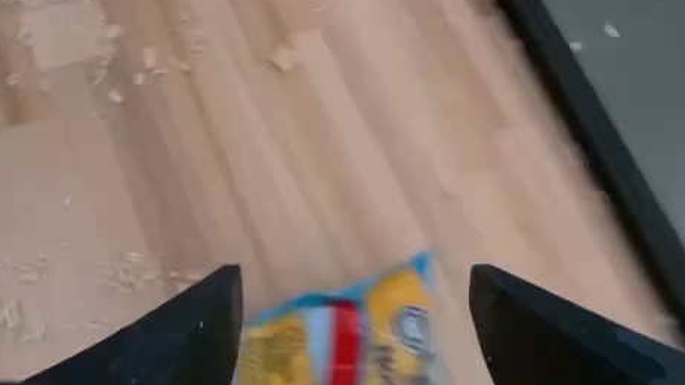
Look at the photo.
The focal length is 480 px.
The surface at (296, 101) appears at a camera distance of 28 cm.
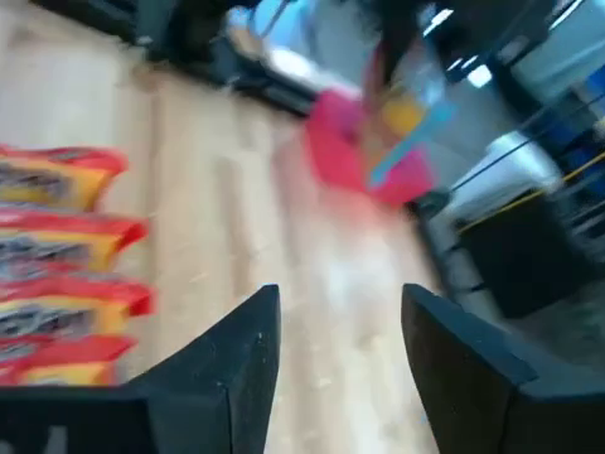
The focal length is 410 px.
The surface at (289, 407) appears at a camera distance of 33 cm.
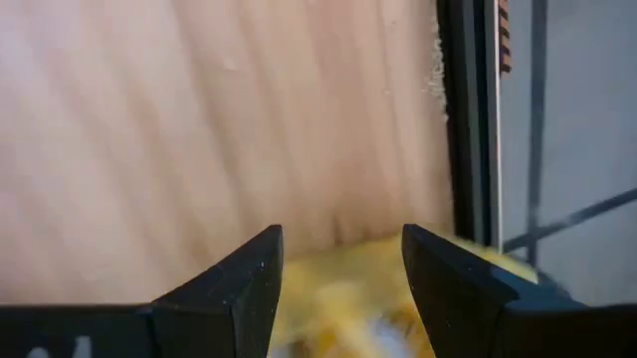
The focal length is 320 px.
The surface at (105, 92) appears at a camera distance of 14 cm.
